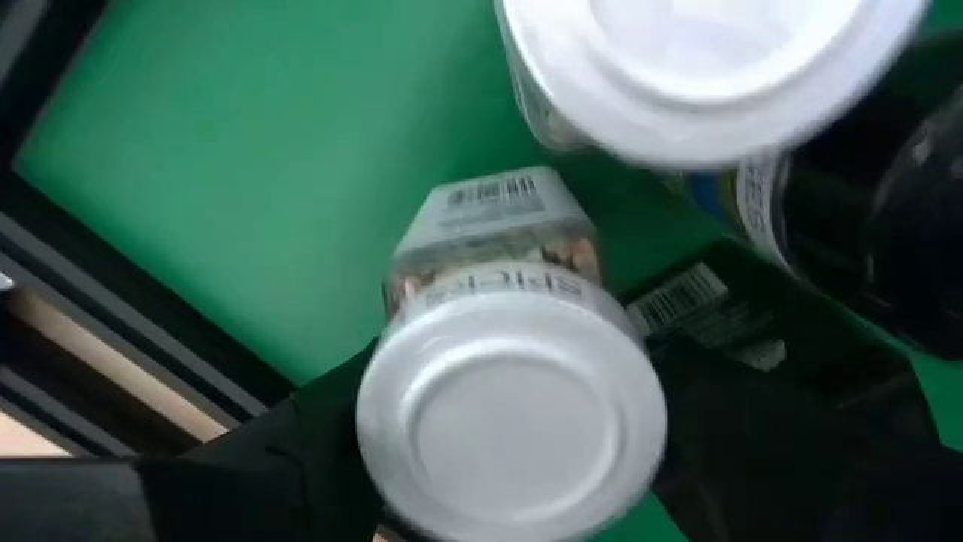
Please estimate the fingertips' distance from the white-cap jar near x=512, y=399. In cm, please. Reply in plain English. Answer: The white-cap jar near x=512, y=399 is located 3.8 cm from the end effector's fingertips.
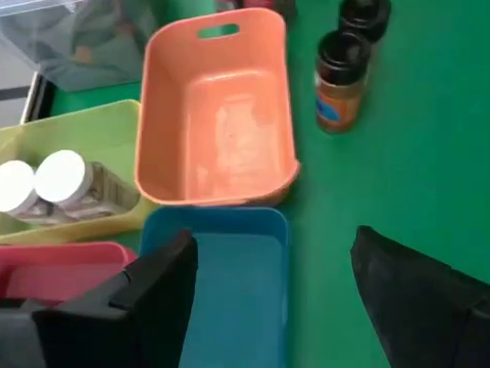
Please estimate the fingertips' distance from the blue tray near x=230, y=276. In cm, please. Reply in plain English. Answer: The blue tray near x=230, y=276 is located 23.5 cm from the end effector's fingertips.
